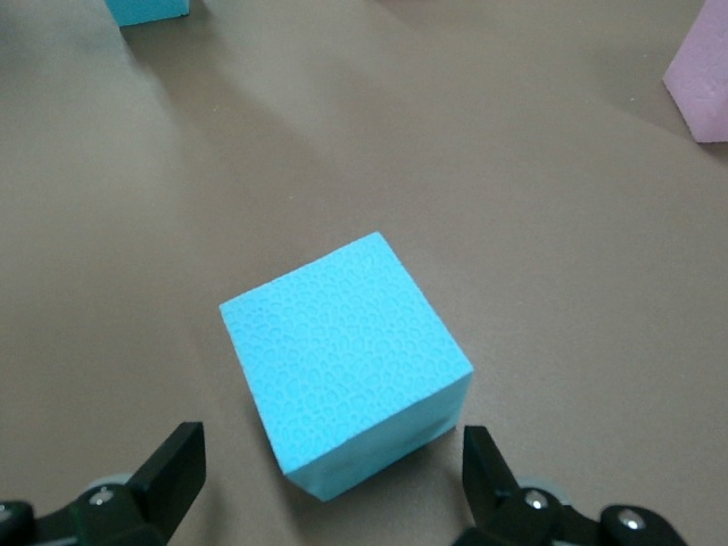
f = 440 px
> What is the block at (357, 374)'s position relative to the fingertips, in the tool frame? Answer in a sentence.
For the jaws to reach the block at (357, 374), they need to travel 0.3 in right, 1.4 in up and 1.4 in back.
